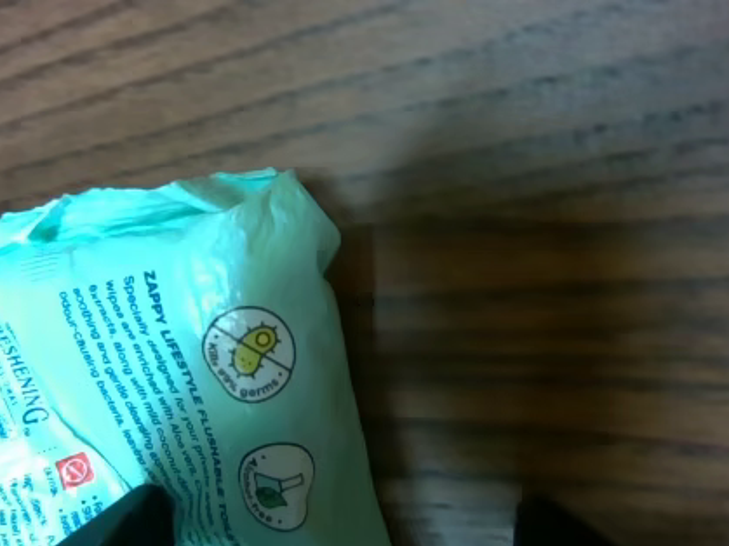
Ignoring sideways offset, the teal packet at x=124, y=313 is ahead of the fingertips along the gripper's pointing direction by 0.8 cm.
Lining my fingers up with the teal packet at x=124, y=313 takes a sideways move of 3.5 cm left.
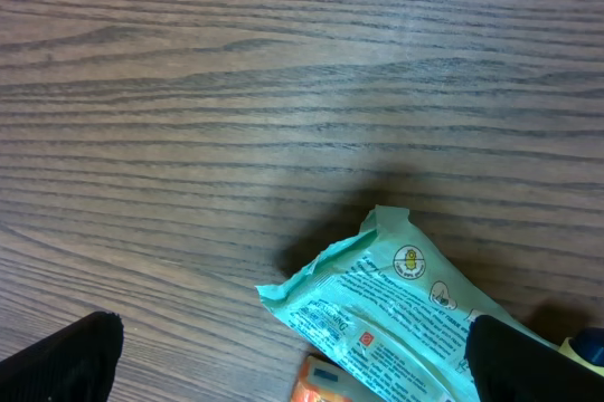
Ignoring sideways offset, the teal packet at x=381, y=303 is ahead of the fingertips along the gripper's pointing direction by 4.4 cm.
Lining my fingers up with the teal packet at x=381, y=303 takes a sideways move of 3.5 cm right.
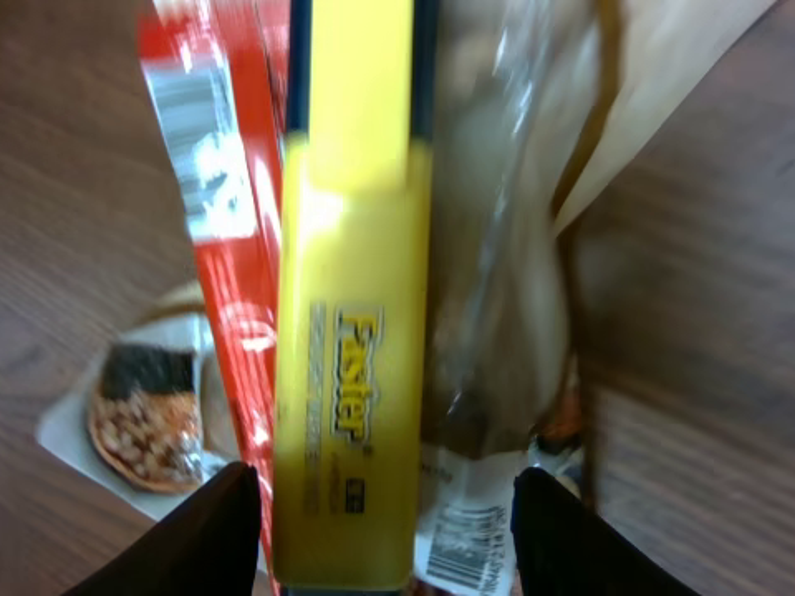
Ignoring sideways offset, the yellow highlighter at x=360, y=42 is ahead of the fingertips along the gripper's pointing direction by 1.9 cm.
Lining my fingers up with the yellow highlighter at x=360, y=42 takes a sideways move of 0.5 cm left.
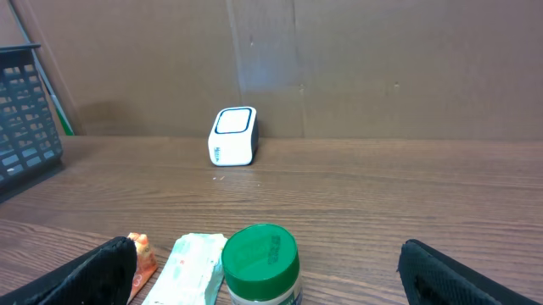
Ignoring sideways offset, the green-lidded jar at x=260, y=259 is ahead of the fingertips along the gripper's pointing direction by 9.6 cm.
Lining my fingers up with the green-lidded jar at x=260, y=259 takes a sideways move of 0.7 cm left.
